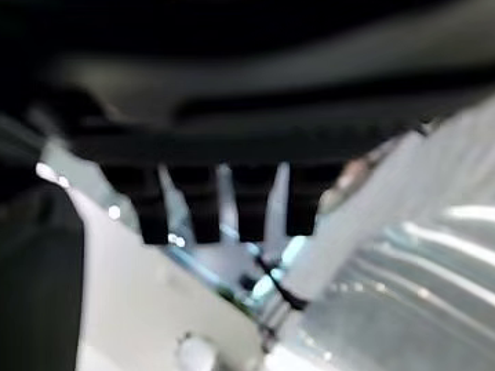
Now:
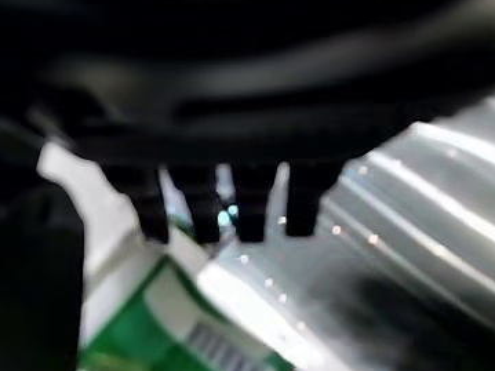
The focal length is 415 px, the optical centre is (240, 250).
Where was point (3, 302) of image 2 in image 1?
on the gripper
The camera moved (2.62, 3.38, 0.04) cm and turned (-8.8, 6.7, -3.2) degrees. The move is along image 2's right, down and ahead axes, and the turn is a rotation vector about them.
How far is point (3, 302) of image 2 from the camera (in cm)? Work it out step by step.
Same point in image 1: it moves with the camera, so can't triangulate
Estimated depth ≈ 6.5 cm
